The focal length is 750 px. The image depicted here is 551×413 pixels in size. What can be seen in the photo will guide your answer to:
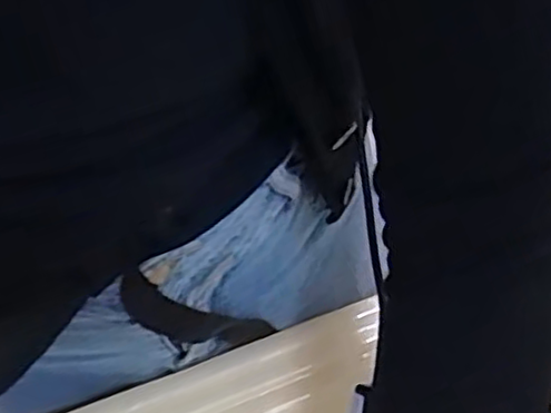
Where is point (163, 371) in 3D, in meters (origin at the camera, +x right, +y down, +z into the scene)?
(-0.078, 0.116, 0.533)

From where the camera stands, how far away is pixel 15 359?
1.307 feet

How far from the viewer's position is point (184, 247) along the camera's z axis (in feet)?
1.32

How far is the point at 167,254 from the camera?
39.8cm

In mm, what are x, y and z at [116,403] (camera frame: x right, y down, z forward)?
(-106, 134, 515)

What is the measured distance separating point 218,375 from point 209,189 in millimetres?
187

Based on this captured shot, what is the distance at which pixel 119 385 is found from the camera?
0.54 m

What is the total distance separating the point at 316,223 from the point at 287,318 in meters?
0.08

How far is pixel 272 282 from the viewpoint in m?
0.48

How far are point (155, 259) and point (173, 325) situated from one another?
0.127ft

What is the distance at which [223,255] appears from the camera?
42.3cm

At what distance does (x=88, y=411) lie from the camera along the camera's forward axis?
20.30 inches

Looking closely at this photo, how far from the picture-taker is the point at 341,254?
1.802 feet

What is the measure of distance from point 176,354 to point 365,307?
0.14 m

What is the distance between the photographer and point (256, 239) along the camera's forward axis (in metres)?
0.44

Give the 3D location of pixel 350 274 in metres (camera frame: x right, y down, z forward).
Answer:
(0.057, 0.052, 0.566)

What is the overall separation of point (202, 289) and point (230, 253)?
0.03m
